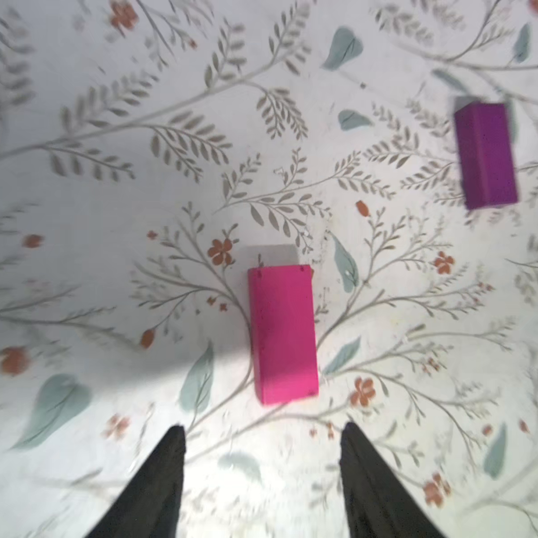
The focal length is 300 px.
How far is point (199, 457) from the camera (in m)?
0.141
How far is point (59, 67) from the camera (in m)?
0.132
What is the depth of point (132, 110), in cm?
13.9
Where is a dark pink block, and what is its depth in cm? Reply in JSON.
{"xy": [480, 120], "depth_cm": 17.8}
